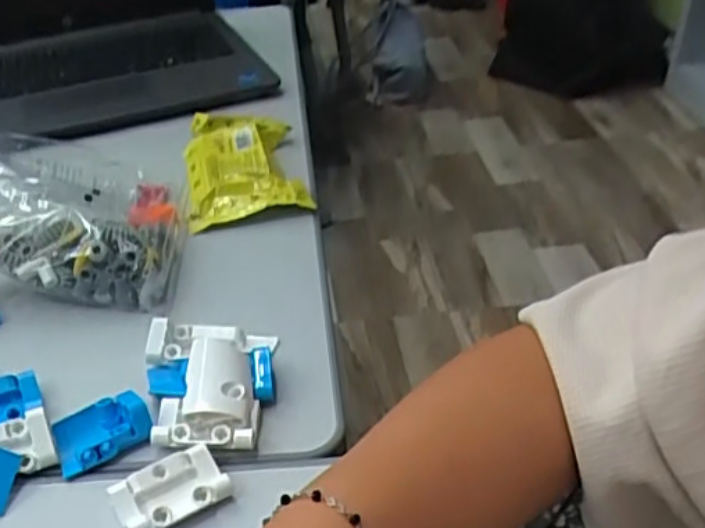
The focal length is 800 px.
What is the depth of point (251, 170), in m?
0.61
